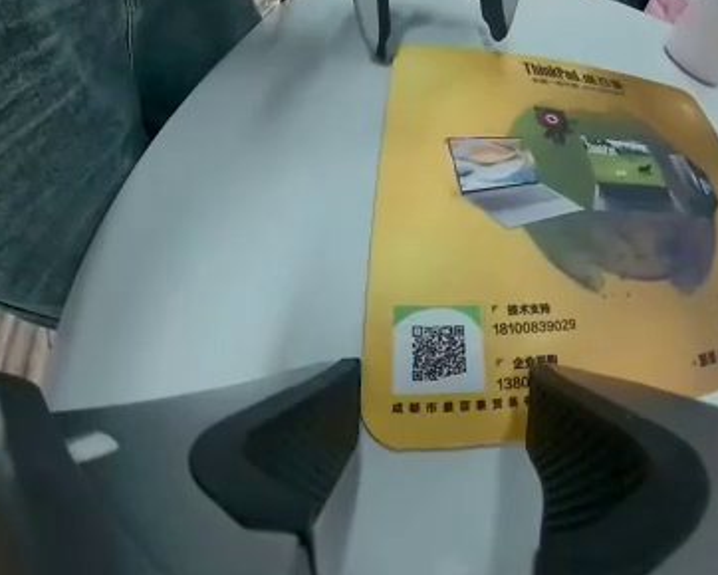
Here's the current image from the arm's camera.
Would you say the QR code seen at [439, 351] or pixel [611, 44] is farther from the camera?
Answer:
Pixel [611, 44].
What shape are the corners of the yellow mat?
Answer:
The corners of the yellow mat are rounded.
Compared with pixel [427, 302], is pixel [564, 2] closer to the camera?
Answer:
No.
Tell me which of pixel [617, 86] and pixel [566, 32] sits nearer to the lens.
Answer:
Pixel [617, 86].
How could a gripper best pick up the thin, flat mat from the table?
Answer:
Lift it gently by an edge.
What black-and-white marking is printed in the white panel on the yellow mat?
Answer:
A square QR code is printed there.
